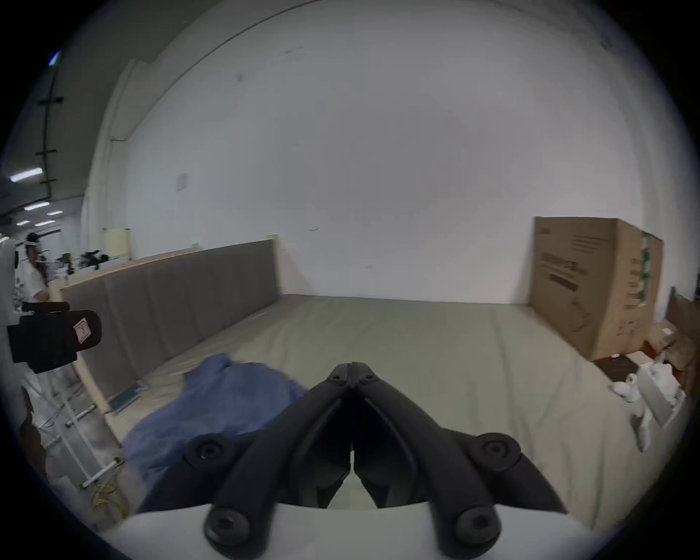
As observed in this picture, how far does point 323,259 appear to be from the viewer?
3.879ft

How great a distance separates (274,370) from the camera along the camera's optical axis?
21.20 inches

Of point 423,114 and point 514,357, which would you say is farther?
point 423,114

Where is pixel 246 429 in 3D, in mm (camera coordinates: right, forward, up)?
(-220, 330, -316)

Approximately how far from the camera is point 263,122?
105.3 centimetres

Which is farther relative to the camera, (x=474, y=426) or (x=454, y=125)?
(x=454, y=125)

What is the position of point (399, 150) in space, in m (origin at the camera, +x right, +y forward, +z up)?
(0.254, 0.913, 0.672)

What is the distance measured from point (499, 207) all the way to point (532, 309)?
22.28 inches

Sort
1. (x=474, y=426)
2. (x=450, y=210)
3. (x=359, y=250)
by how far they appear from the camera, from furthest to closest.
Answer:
(x=359, y=250) → (x=450, y=210) → (x=474, y=426)

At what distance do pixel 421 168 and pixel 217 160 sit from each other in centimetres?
147.5

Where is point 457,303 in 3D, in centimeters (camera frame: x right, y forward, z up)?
(56.8, 99.9, -12.1)

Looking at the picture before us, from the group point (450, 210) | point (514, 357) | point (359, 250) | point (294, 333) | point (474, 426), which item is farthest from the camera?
point (359, 250)

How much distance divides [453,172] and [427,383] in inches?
37.80

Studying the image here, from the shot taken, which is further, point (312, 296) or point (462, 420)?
point (312, 296)

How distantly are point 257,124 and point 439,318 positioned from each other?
5.322 feet

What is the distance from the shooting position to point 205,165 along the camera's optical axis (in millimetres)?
1267

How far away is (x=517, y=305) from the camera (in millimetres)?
899

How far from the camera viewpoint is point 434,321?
2.685 ft

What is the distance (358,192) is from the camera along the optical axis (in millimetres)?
1031

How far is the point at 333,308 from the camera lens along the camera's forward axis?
101.2cm

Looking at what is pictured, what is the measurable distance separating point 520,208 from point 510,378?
34.59 inches

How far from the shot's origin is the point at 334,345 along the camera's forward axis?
686 millimetres

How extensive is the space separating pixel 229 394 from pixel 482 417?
611mm
